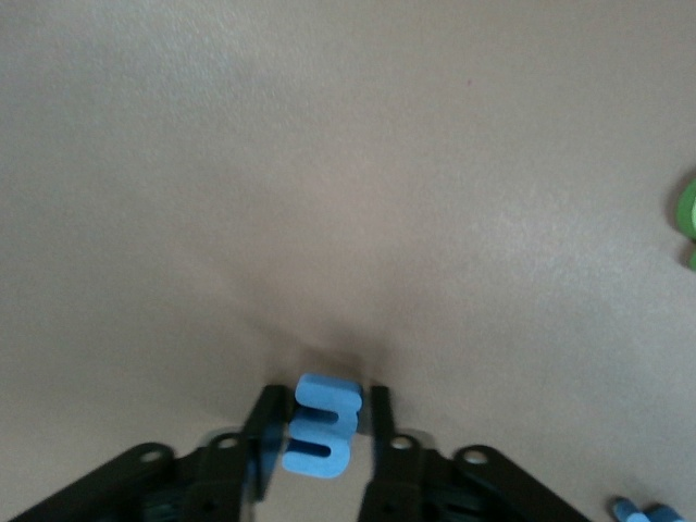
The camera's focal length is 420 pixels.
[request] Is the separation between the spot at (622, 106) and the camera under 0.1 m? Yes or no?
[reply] No
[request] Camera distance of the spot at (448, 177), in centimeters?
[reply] 13.9 cm
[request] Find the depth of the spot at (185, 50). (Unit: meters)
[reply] 0.133 m
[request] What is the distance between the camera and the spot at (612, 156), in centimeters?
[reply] 13.7 cm
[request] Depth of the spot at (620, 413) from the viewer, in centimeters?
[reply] 15.5 cm
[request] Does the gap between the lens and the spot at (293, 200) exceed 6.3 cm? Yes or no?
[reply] Yes
